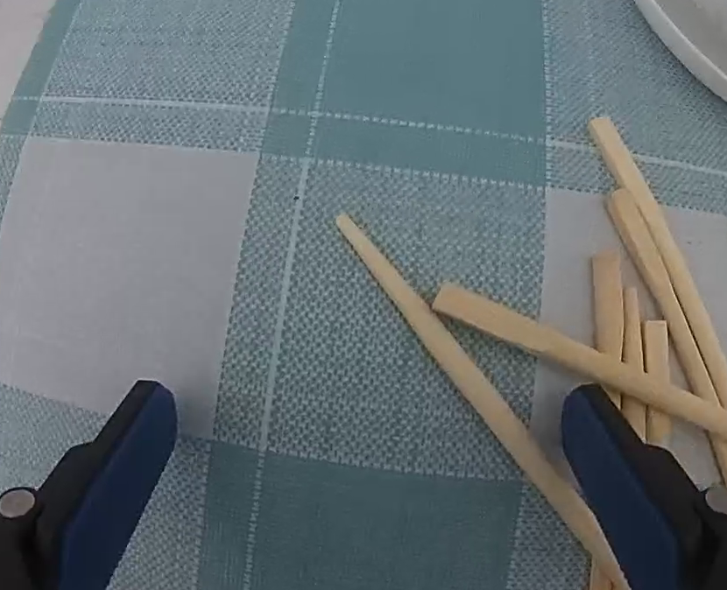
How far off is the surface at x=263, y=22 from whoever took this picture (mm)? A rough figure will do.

About 138 mm from the camera.

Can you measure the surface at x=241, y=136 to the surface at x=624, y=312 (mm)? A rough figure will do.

About 106 mm, straight-line.

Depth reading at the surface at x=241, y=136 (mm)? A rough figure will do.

132 mm or so.

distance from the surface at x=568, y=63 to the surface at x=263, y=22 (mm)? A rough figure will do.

88 mm

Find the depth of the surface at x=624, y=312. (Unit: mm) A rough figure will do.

That's 121 mm.

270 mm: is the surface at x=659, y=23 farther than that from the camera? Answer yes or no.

no

